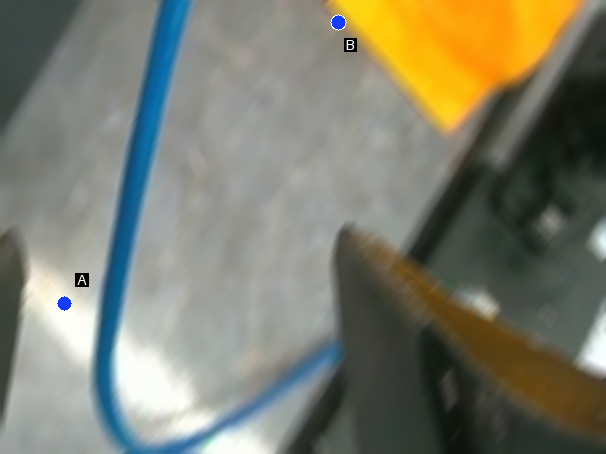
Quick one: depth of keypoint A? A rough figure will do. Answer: ~372 millimeters.
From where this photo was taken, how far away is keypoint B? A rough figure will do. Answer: ~480 millimeters.
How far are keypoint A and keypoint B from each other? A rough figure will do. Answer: ~228 millimeters.
